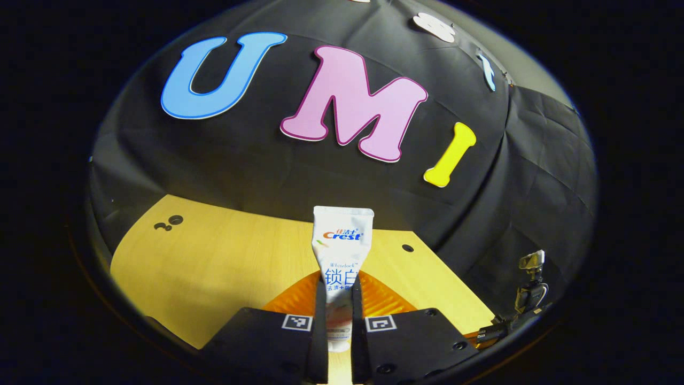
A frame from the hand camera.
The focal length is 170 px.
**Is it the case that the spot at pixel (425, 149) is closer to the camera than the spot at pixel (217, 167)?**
nope

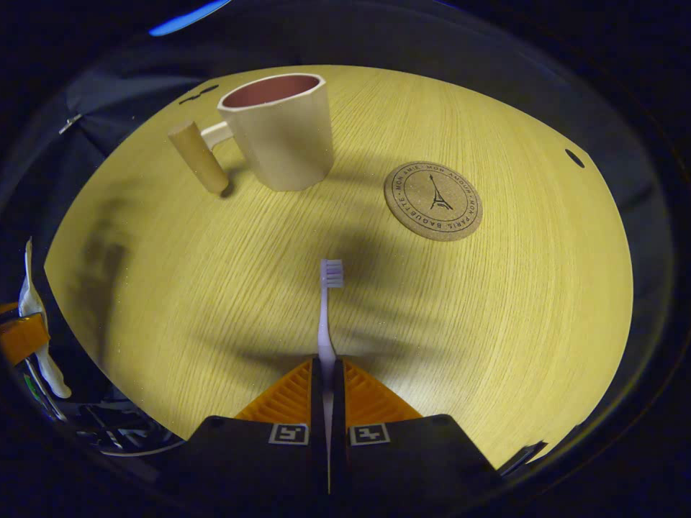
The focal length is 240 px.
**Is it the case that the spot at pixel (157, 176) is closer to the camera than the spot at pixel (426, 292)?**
nope

